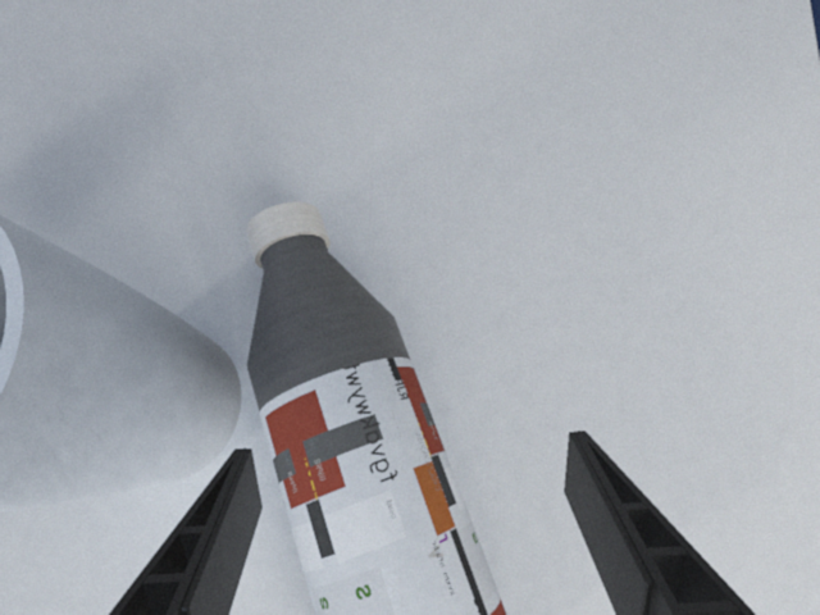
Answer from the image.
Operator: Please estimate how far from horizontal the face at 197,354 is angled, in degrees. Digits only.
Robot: 87
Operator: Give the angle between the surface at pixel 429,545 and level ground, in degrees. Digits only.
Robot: 32
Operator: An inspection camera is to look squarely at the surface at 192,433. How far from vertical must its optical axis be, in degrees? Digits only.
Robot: 87
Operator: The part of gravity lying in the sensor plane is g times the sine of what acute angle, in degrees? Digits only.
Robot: 17
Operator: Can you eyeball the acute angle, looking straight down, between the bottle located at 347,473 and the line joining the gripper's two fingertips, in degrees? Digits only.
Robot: 73
